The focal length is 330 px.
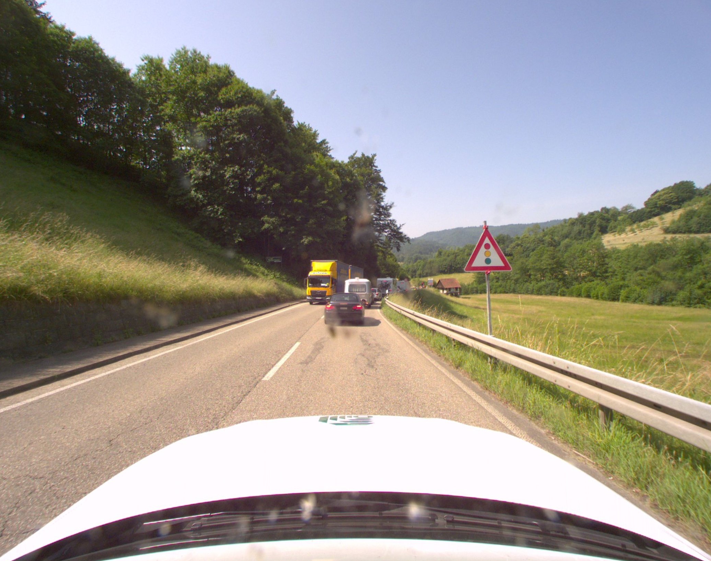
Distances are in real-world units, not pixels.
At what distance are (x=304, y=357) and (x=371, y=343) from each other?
2.63 meters

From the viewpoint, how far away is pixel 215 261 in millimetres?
31865

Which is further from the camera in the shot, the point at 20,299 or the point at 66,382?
the point at 20,299

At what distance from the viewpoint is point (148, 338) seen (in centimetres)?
970

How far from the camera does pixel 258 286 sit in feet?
79.1

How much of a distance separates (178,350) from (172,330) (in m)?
3.93

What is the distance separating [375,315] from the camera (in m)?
18.6

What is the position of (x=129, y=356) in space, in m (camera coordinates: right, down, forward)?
(-5.33, 1.77, 7.59)

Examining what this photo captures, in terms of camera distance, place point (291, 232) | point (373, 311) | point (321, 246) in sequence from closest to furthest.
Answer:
point (373, 311) → point (291, 232) → point (321, 246)

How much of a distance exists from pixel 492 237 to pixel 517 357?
6.91 ft

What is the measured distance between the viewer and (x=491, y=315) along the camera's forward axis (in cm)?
6229

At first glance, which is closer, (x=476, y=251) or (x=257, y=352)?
(x=476, y=251)

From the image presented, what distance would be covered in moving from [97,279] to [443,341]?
9.51 metres

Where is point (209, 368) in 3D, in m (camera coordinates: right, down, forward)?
(-2.90, 1.72, 6.44)

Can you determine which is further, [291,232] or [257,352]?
[291,232]

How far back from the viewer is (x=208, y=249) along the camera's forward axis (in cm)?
3536

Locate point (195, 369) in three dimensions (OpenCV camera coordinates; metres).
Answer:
(-3.14, 1.72, 6.36)

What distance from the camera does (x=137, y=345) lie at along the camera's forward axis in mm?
8526

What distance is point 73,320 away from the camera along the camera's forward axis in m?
8.04

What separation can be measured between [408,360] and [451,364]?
92 centimetres

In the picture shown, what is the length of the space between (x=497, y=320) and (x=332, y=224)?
34.8 meters

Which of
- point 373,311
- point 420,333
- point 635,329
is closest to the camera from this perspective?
point 420,333

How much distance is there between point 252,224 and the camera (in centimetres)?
4222
